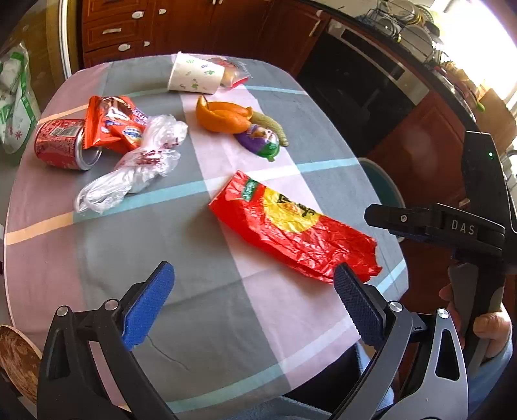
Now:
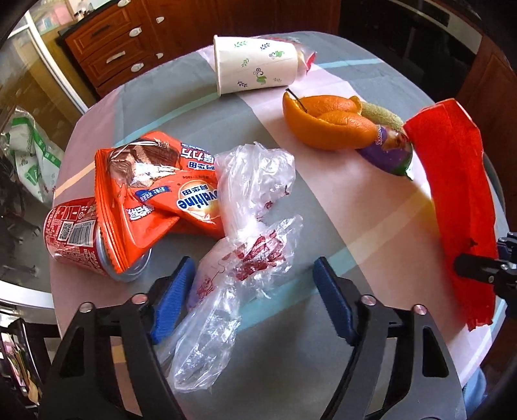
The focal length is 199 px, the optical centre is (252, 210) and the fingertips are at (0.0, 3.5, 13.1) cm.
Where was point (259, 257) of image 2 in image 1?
[149, 157]
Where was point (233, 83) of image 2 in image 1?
[177, 84]
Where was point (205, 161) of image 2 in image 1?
[144, 121]
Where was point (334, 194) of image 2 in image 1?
[207, 154]
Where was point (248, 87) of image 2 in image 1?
[186, 89]
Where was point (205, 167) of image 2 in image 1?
[142, 123]
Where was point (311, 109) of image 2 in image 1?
[212, 106]
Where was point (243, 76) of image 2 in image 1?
[184, 81]
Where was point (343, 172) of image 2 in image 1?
[219, 145]
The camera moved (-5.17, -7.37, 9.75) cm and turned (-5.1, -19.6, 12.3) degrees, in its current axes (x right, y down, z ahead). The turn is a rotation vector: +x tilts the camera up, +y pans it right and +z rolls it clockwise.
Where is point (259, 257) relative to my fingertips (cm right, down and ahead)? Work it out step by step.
Match in image 1: (149, 157)
Lens distortion: noticeable, but triangulation still works here
Without the rotation = (149, 157) rotated by (5.1, 19.6, -12.3) degrees = (214, 159)
Parallax in y = 159 - 257 = -98 px
Pixels from centre = 159 - 210 = -51 px
Depth = (focal length × move down - pixels from centre × move ahead) / parallax = (199 × (-7.37) - (-51) × 9.75) / (-98) = (-1466.63 - (-497.25)) / (-98) = -969.38 / (-98) = 9.9 cm
Right of the camera = (x - centre x) × depth / focal length = (259 - 252) × 9.9 / 199 = 0.3 cm
Down from the camera = (y - centre y) × depth / focal length = (257 - 210) × 9.9 / 199 = 2.3 cm
From the fingertips = (right, down, depth) - fingertips = (0.3, 2.3, 9.9) - (0.0, 3.5, 13.1) = (0.3, -1.2, -3.2) cm
Between the fingers? no
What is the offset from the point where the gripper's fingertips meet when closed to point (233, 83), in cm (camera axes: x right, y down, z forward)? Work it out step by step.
Match in image 1: (177, 84)
Lens distortion: too large to triangulate
Estimated depth ≈ 16.3 cm
Right of the camera ≈ -1.9 cm
Down from the camera ≈ -12.2 cm
From the fingertips = (right, down, depth) - fingertips = (-1.9, -12.2, 16.3) - (0.0, 3.5, 13.1) = (-1.9, -15.7, 3.2) cm
Between the fingers? no
